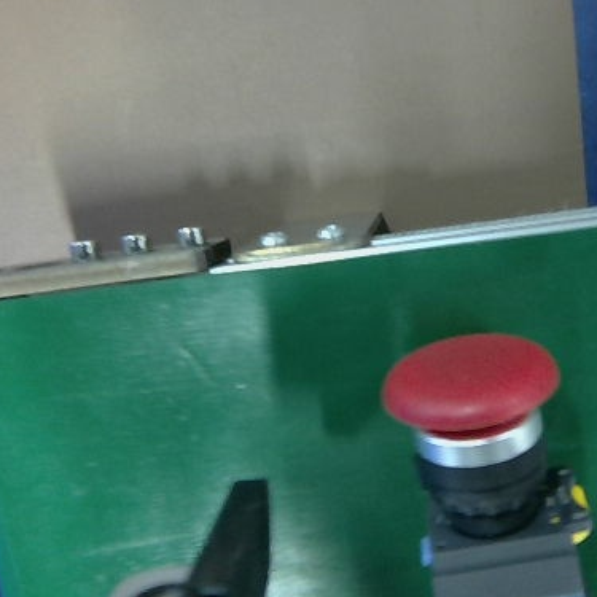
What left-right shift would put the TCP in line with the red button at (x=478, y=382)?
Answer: Right 0.2 inches
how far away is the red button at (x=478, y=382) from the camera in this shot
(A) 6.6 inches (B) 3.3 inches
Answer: A
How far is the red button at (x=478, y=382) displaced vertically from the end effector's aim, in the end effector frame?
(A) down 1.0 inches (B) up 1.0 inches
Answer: B
